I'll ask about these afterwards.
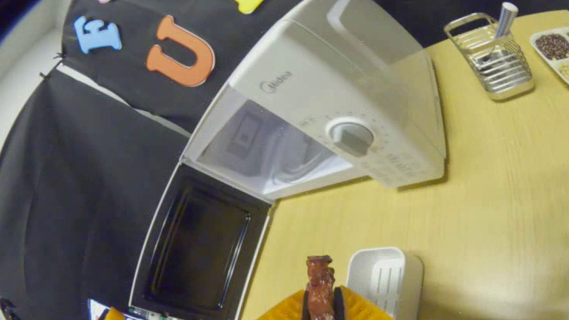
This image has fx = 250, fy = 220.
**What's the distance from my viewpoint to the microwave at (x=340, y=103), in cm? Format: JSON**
{"estimate_cm": 18.9}

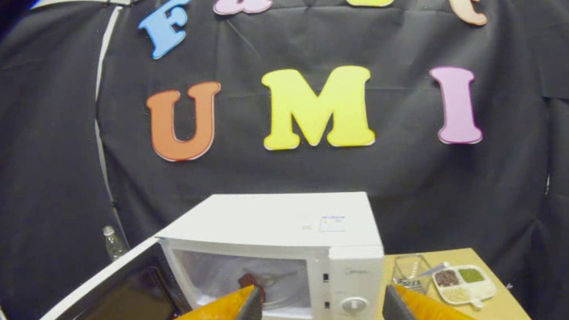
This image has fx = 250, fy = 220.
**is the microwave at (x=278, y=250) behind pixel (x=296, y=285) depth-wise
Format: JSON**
{"estimate": false}

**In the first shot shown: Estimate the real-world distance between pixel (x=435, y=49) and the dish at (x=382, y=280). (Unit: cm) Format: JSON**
{"estimate_cm": 50.9}

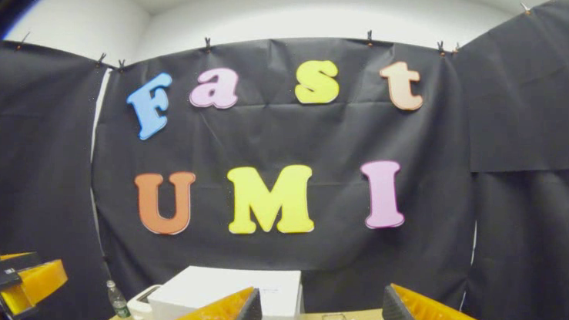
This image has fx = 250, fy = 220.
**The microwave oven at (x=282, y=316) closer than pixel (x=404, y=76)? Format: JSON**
{"estimate": true}

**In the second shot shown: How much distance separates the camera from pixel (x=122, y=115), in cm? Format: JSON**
{"estimate_cm": 87.5}

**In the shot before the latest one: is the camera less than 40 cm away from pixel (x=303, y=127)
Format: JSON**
{"estimate": false}

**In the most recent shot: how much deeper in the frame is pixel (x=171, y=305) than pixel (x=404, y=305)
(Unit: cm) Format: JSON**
{"estimate_cm": 40.7}

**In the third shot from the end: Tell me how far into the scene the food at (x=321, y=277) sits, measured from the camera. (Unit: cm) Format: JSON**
{"estimate_cm": 12.0}

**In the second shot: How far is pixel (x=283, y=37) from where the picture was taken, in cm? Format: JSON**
{"estimate_cm": 76.3}

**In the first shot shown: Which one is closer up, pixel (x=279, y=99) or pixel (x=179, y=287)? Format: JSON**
{"estimate": "pixel (x=279, y=99)"}

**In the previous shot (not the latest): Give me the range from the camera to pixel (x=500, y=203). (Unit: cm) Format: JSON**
{"estimate_cm": 63.1}

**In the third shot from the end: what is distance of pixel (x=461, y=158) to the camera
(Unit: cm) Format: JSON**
{"estimate_cm": 24.6}

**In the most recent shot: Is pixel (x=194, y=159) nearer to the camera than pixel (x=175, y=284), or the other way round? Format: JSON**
{"estimate": "pixel (x=175, y=284)"}

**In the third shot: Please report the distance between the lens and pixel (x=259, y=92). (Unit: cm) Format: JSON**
{"estimate_cm": 105.0}

